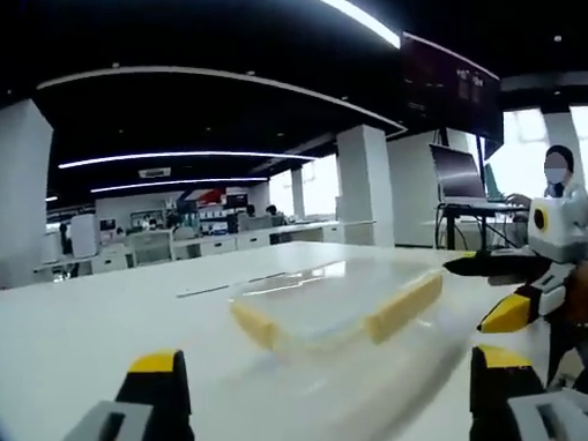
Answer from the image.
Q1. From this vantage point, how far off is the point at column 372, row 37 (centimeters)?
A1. about 208.8 centimeters

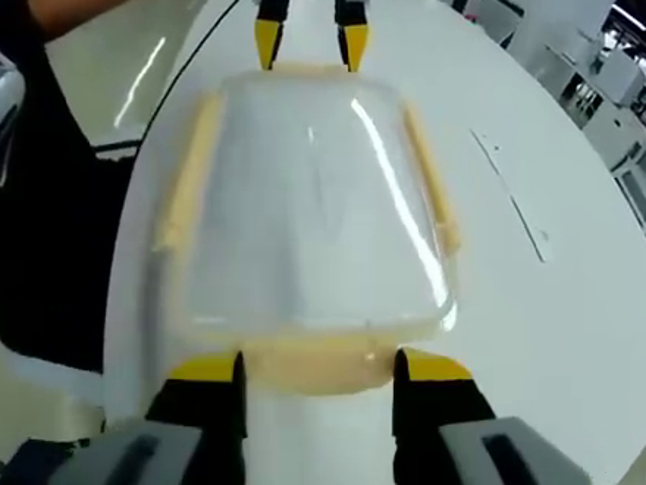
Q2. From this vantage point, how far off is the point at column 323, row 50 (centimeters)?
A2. about 58.7 centimeters

